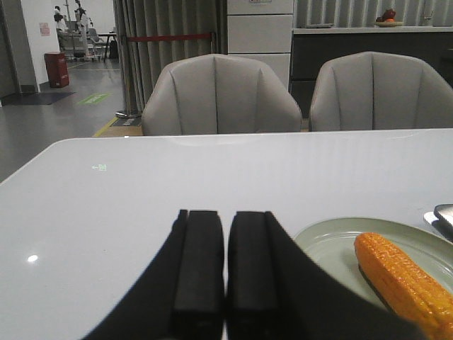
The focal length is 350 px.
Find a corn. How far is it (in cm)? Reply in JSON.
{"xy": [415, 297], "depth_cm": 29.3}
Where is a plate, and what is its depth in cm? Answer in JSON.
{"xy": [326, 241], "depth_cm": 42.1}
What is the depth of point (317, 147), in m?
0.781
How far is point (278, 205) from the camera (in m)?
0.538
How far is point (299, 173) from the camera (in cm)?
64.7
